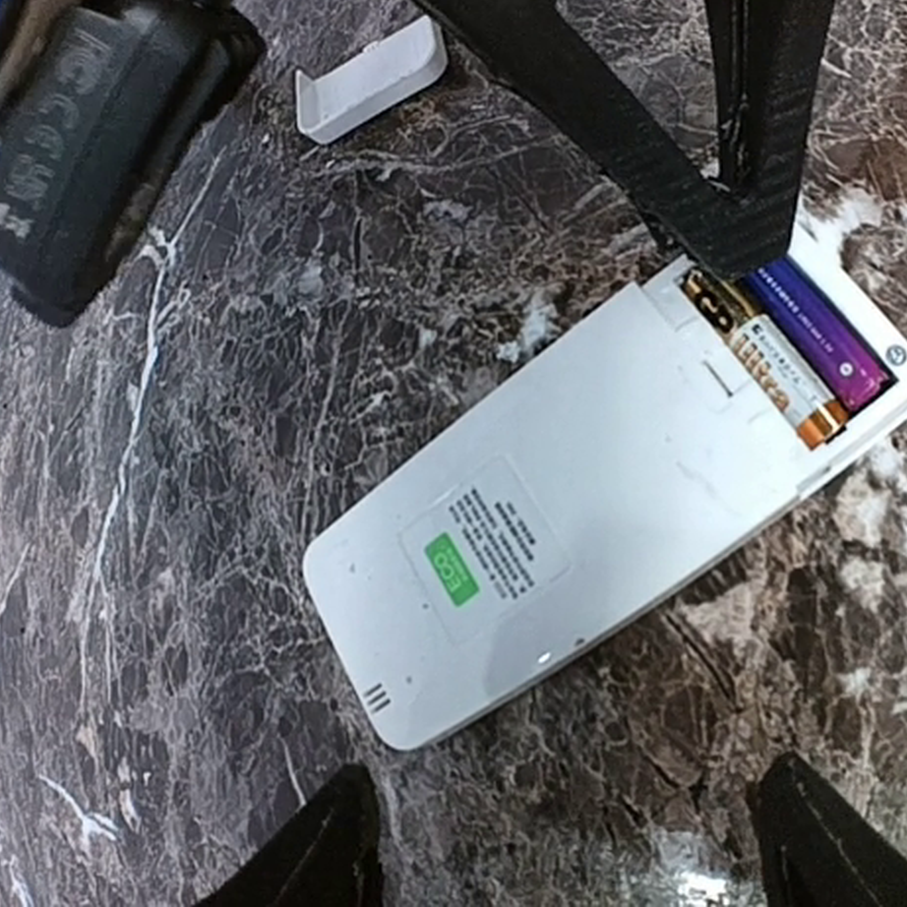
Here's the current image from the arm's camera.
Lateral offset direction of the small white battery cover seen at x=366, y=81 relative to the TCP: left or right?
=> Left.
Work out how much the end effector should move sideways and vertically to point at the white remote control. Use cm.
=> Right 0.8 cm / up 2.9 cm.
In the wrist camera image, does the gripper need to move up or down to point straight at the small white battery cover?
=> Up.
